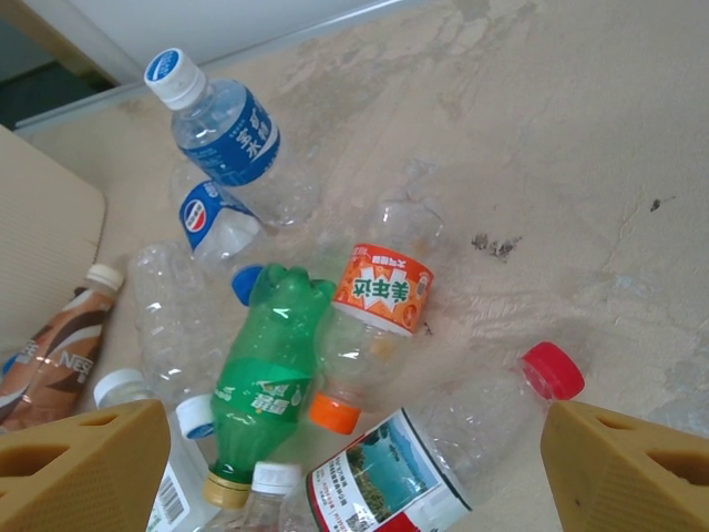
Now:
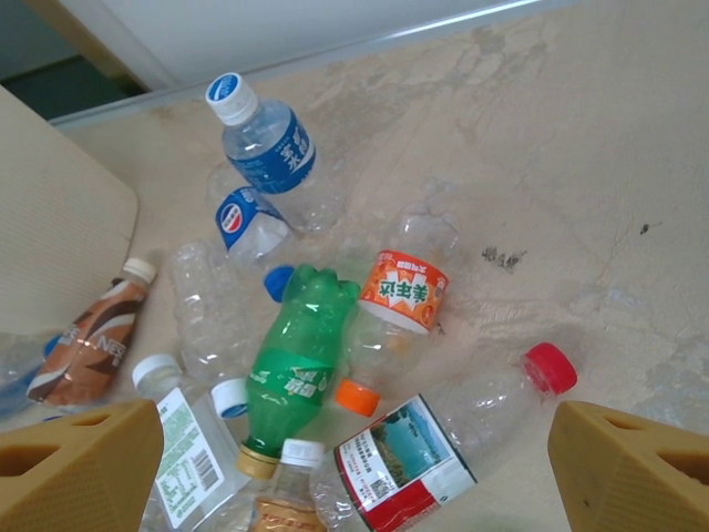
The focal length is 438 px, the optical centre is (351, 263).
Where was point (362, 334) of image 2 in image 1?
[337, 340]
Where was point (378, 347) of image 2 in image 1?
[355, 355]
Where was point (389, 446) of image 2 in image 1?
[367, 472]
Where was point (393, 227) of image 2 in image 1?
[371, 218]
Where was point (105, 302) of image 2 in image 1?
[67, 313]
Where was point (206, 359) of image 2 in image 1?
[167, 375]
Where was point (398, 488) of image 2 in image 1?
[378, 523]
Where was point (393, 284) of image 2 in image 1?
[369, 282]
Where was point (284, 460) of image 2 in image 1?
[254, 487]
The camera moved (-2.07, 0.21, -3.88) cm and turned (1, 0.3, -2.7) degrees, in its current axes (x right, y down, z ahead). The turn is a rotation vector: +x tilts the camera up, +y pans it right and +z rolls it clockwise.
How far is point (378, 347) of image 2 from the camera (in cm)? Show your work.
In image 1: (355, 355)
Lens distortion: small
With the camera's turn undone = (355, 355) rotated by (-1, -0.3, 2.7) degrees = (348, 363)
Disparity in x = 348 - 378 = -30 px
Pixels from centre = 348 - 351 = -3 px
Depth = (focal length * move right - pixels from centre * move ahead) / disparity = (438 * (-2.07) - (-3) * (-3.88)) / (-30) = (-906.66 - 11.64) / (-30) = -918.3 / (-30) = 30.6 cm
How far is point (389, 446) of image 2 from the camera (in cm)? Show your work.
In image 1: (367, 472)
Lens distortion: small
With the camera's turn undone = (367, 472) rotated by (-1, -0.3, 2.7) degrees = (355, 482)
Disparity in y = 482 - 446 = 36 px
Pixels from centre = 482 - 263 = 219 px
Depth = (focal length * move down - pixels from centre * move ahead) / disparity = (438 * 0.21 - 219 * (-3.88)) / 36 = (91.98 - (-849.72)) / 36 = 941.7 / 36 = 26.2 cm
